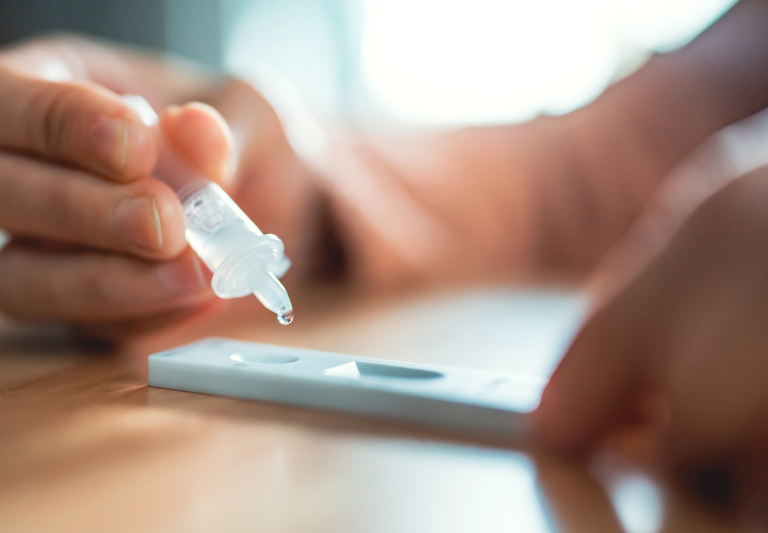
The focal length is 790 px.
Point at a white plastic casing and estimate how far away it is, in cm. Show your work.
Location: (354, 384)
Opposite edges: (148, 363), (535, 405)
Size in pixels = √((535 − 148)² + (405 − 363)²) = 389 px
Real size ≈ 5.7 cm
Distance from the camera = focal length × real size ÷ size in pixels = 790 × 5.7 ÷ 389 = 11.6 cm
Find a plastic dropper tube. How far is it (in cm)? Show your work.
Location: (224, 234)
Opposite edges: (123, 96), (290, 322)
Size in pixels = √((290 − 123)² + (322 − 96)²) = 281 px
Real size ≈ 4.7 cm
Distance from the camera = focal length × real size ÷ size in pixels = 790 × 4.7 ÷ 281 = 13.2 cm
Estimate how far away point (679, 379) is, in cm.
8.9
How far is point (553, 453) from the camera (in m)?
0.10
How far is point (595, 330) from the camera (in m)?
0.10
